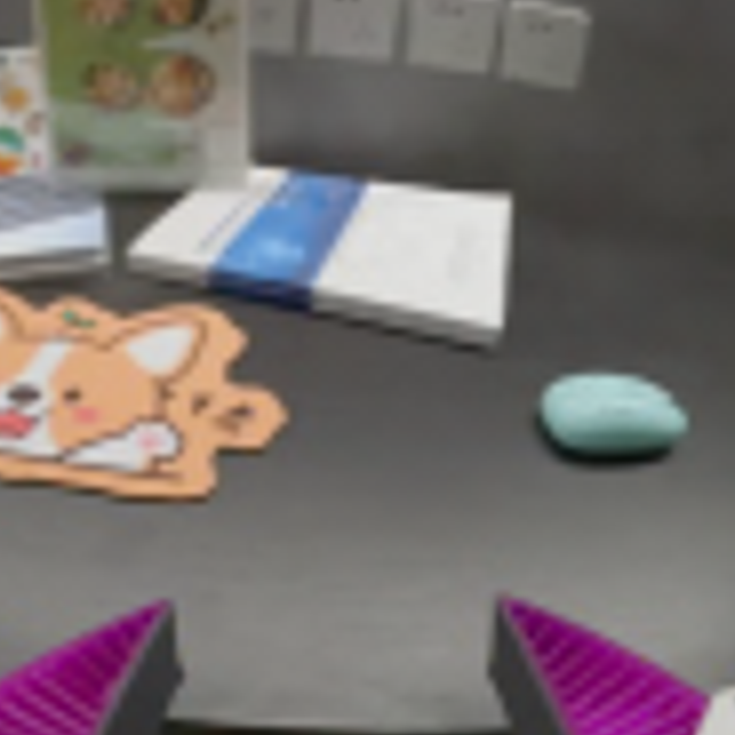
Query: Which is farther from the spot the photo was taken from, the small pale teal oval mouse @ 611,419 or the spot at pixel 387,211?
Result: spot at pixel 387,211
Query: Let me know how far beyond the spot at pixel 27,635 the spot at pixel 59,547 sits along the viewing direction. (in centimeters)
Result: 4.6
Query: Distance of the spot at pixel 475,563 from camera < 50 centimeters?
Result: yep
